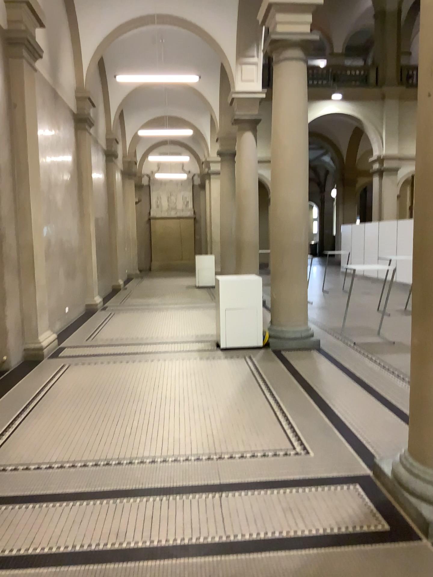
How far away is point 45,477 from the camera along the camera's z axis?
3.16 metres

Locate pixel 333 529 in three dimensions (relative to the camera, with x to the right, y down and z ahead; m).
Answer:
(0.62, 1.30, 2.52)

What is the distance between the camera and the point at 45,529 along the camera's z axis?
2.59 meters

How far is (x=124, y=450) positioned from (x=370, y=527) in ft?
5.87

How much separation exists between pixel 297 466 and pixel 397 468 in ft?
2.19

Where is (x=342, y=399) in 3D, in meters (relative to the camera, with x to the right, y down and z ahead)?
(1.18, 1.08, 4.46)

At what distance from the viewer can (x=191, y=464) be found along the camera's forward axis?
3293 mm

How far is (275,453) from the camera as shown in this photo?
11.3 ft

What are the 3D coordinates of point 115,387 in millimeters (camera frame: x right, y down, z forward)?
(-1024, 1076, 4895)

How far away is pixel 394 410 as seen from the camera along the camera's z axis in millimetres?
4195

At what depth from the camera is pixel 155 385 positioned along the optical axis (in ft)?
16.3

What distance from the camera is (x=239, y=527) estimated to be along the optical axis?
2.58m

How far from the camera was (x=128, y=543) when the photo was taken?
246 cm

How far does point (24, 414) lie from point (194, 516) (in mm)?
2183

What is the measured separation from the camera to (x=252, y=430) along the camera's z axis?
383 cm
